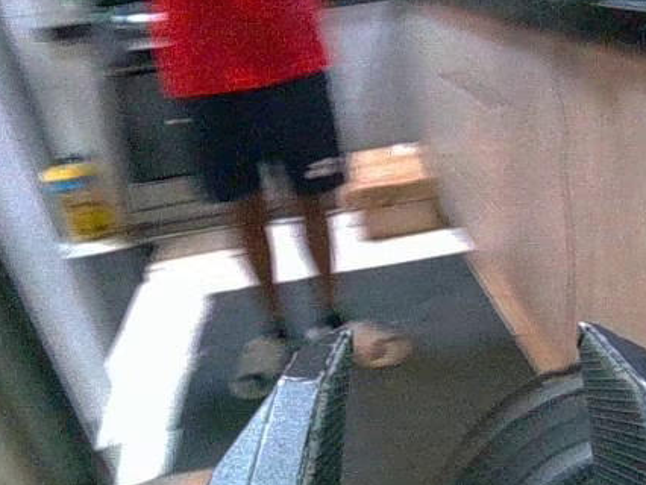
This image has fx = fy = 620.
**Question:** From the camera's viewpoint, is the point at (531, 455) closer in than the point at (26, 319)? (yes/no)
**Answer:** yes

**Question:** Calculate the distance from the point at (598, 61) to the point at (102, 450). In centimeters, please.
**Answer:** roughly 112.7 cm

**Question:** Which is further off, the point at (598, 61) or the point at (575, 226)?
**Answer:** the point at (575, 226)

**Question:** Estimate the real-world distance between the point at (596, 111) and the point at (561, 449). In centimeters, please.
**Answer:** roughly 63.1 cm

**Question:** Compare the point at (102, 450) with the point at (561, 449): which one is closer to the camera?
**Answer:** the point at (561, 449)

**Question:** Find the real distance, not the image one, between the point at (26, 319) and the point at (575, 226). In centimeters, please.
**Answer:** roughly 94.2 cm

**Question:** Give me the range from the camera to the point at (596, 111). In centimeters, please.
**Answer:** roughly 93.0 cm

